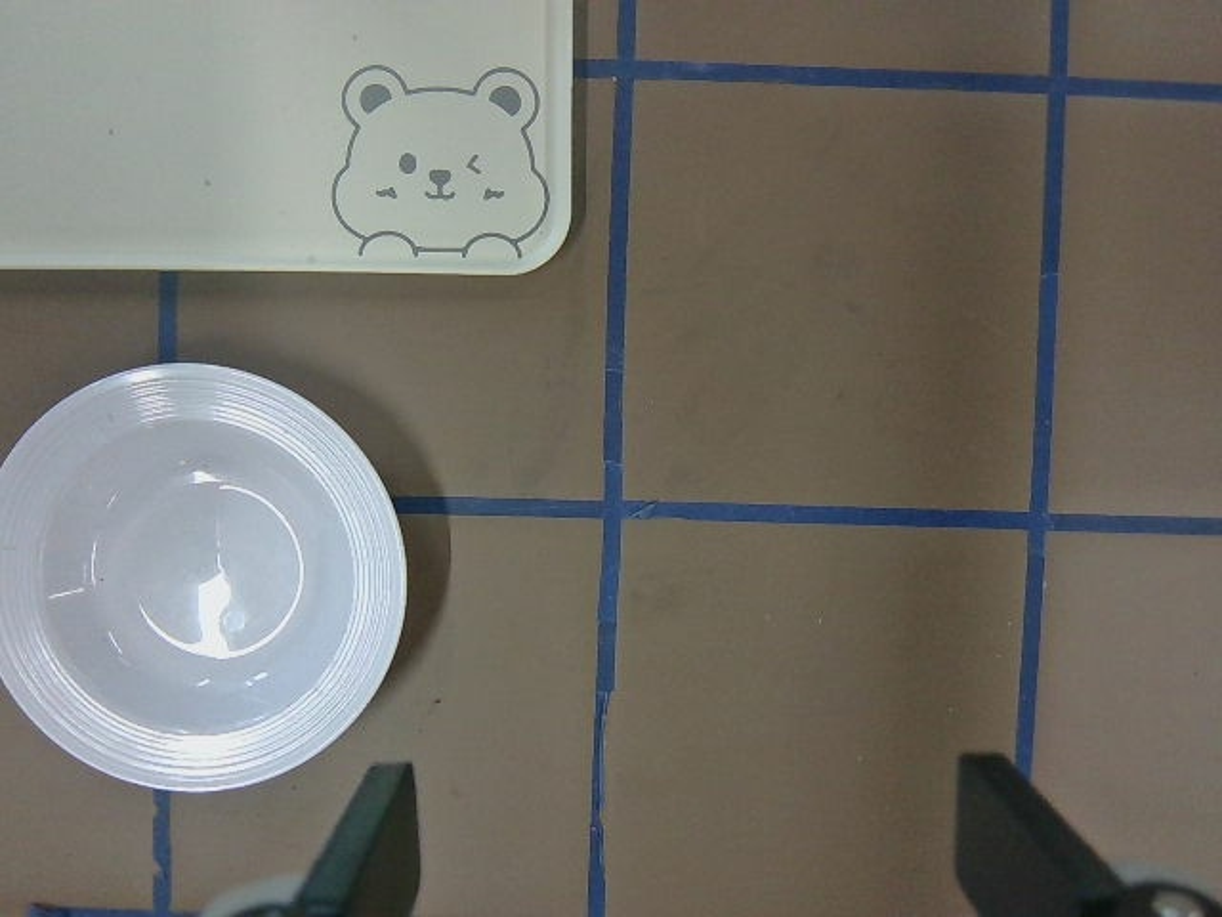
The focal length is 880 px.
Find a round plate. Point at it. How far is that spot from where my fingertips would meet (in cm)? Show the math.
Where the fingertips would meet: pixel (682, 784), depth ~ 16.0 cm
Round plate: pixel (201, 572), depth ~ 48.3 cm
Ahead = object depth - fingertip depth = 48.3 - 16.0 = 32.3 cm
Right of the fingertips ~ -24.2 cm
Down from the fingertips ~ 0.6 cm
Distance = sqrt(ahead**2 + right**2 + down**2) = sqrt(32.3**2 + (-24.2)**2 + 0.6**2) = 40.4 cm
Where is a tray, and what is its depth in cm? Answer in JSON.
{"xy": [191, 153], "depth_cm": 47.3}
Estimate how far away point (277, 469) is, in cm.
46.8
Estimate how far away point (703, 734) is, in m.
0.50
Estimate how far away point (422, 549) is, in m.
0.49
